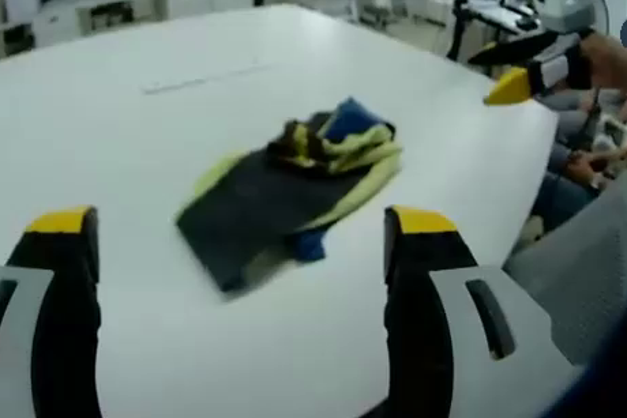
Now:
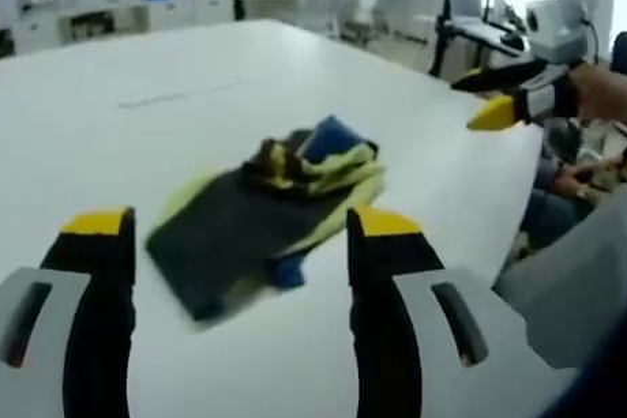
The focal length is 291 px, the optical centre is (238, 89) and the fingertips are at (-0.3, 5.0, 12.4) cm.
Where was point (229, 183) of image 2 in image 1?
[254, 162]
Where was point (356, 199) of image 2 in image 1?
[374, 179]
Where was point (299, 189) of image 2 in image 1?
[320, 168]
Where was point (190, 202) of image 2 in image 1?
[218, 181]
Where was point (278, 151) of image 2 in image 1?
[301, 132]
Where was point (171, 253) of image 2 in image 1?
[199, 230]
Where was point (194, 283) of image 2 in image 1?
[222, 257]
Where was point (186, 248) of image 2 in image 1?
[214, 224]
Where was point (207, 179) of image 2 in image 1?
[234, 159]
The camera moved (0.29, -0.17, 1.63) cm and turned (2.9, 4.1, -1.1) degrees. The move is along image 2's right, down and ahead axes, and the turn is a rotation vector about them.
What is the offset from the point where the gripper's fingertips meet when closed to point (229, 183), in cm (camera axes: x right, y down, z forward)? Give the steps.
Match in image 1: (254, 162)
Lens distortion: small
With the camera's turn undone = (254, 162) rotated by (-2.9, -4.1, 1.1) degrees = (232, 178)
Disparity in y = 178 - 183 = -5 px, too small to triangulate
Estimated depth ≈ 28.9 cm
Right of the camera ≈ -1.0 cm
Down from the camera ≈ 9.7 cm
Offset = (right, down, depth) - fingertips = (-1.0, 9.7, 28.9) - (-0.3, 5.0, 12.4) = (-0.7, 4.7, 16.5) cm
If I closed now, would that point be between the fingertips? no
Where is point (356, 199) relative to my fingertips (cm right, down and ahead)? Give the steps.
Match in image 1: (374, 179)
Lens distortion: too large to triangulate
Estimated depth ≈ 28.4 cm
Right of the camera ≈ 12.9 cm
Down from the camera ≈ 12.1 cm
Offset = (right, down, depth) - fingertips = (12.9, 12.1, 28.4) - (-0.3, 5.0, 12.4) = (13.2, 7.1, 16.0) cm
If I closed now, would that point be between the fingertips? no
